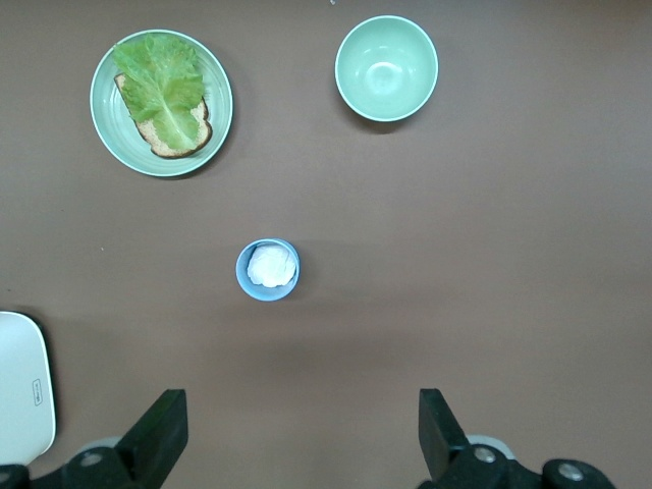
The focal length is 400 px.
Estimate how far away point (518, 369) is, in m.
0.614
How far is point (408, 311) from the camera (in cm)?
60.5
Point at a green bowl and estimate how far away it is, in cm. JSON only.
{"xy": [385, 61], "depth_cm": 55.1}
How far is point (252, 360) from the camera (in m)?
0.615
